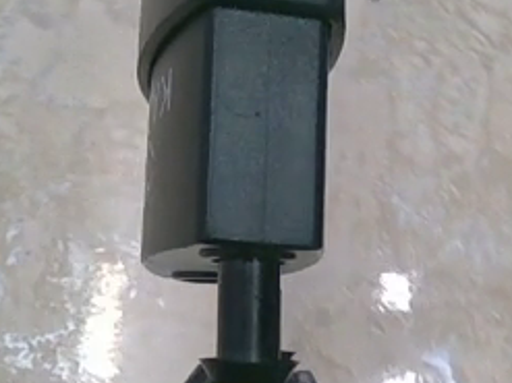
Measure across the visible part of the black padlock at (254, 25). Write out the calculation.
Physical size: about 2.9 cm
Opposite edges: (141, 21), (342, 29)
Size in the image = sqrt((342 - 141)^2 + (29 - 21)^2) = 201 px
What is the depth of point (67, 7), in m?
0.402
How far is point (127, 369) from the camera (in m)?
0.335
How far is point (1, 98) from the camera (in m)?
0.377
